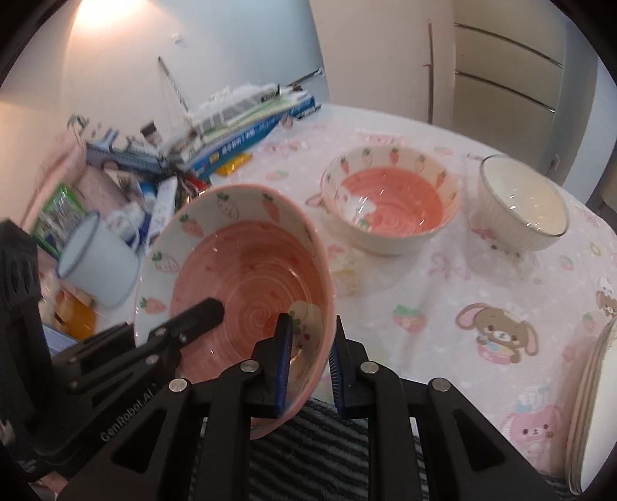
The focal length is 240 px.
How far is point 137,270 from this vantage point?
0.877 feet

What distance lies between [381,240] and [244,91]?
0.457 metres

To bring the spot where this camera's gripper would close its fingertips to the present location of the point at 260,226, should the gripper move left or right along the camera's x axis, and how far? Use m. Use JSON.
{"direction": "left", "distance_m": 0.028}

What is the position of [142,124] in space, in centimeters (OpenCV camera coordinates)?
(-141.7, -116.0, 140.1)

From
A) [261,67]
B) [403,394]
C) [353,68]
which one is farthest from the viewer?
[261,67]

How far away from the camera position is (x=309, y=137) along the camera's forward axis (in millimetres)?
360

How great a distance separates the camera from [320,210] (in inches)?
10.22

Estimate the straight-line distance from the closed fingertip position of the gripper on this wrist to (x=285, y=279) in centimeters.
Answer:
3.1

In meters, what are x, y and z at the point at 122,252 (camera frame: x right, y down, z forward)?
(-0.247, -0.010, 0.244)

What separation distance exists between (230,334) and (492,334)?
0.209m

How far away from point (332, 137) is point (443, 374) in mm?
359

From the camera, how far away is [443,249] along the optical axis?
0.669 feet

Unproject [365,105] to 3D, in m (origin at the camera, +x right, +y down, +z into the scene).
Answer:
(0.420, -1.129, 1.433)

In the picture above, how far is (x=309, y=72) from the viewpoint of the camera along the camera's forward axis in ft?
9.090

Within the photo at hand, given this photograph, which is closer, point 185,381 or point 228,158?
point 185,381

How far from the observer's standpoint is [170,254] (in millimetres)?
130

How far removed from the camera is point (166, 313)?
0.423ft

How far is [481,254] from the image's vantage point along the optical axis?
0.191 meters

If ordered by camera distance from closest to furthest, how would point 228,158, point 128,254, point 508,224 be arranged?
point 508,224 < point 128,254 < point 228,158

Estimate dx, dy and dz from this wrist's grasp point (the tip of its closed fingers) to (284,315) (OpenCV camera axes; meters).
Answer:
(-0.013, -0.009, -0.013)

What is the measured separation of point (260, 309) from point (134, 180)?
1.096ft

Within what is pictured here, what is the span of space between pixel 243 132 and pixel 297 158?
4.76 inches

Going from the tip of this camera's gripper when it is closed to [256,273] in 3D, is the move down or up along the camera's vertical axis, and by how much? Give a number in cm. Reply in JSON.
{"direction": "up", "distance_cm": 2.8}

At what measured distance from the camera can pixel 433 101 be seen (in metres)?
0.993

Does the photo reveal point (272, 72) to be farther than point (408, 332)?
Yes

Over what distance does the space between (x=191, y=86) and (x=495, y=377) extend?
8.530 ft

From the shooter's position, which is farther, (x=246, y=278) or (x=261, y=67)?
(x=261, y=67)
